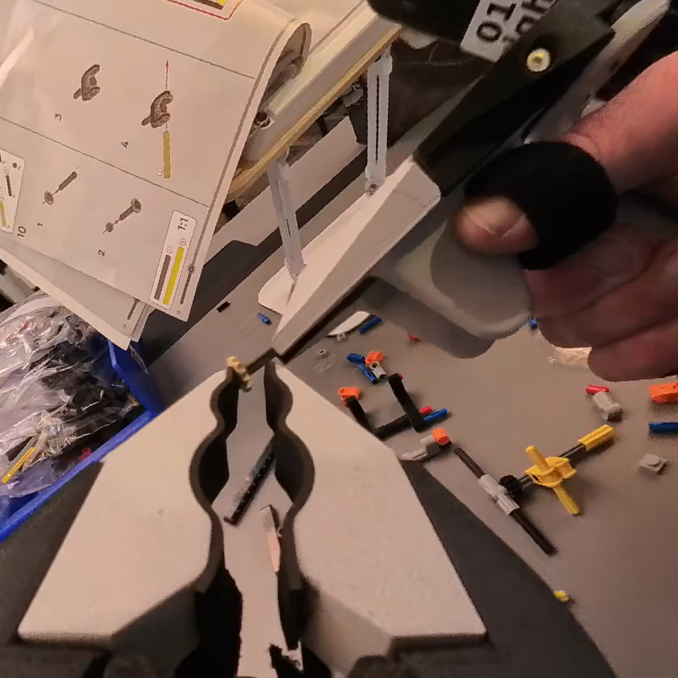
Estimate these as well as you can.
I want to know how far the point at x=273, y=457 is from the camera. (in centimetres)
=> 35.1 cm
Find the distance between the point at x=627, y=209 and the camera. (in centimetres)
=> 17.0 cm
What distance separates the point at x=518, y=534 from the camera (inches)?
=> 9.9 in
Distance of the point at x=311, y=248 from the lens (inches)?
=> 21.9 in
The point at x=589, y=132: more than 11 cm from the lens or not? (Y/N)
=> Y
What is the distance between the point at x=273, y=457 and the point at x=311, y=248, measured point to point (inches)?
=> 11.0 in
